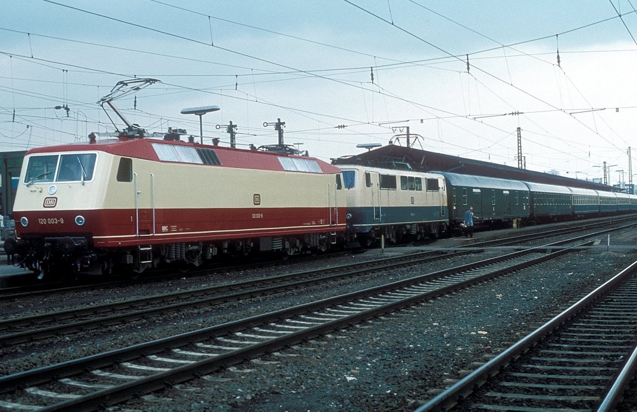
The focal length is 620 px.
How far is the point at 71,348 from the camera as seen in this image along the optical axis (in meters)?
8.55

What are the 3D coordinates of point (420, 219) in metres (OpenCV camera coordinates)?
(5.03, 0.66, 30.30)

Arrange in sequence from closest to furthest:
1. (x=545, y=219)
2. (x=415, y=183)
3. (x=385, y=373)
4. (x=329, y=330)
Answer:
(x=385, y=373)
(x=329, y=330)
(x=415, y=183)
(x=545, y=219)

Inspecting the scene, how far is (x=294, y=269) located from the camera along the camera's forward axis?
18.7m

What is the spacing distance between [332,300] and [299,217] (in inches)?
386

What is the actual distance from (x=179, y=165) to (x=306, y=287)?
4.97m

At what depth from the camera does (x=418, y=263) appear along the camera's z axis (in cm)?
2025

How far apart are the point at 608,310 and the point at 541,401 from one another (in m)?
5.96

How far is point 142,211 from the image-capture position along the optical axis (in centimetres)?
1546

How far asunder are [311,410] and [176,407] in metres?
1.32

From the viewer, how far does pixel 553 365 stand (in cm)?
737

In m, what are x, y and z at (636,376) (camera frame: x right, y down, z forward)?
(3.42, 1.83, 6.62)

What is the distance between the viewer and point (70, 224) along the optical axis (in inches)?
570

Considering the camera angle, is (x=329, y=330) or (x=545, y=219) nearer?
(x=329, y=330)

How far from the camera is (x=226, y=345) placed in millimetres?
8609

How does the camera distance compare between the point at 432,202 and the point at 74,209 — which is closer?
the point at 74,209

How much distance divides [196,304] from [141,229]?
430 cm

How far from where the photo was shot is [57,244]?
47.4ft

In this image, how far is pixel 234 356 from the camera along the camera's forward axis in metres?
7.52

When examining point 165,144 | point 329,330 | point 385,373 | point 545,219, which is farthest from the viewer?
point 545,219

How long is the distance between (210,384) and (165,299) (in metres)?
6.19

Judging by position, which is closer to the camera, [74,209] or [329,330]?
[329,330]

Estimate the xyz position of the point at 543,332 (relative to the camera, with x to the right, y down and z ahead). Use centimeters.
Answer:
(316, 177, 866)
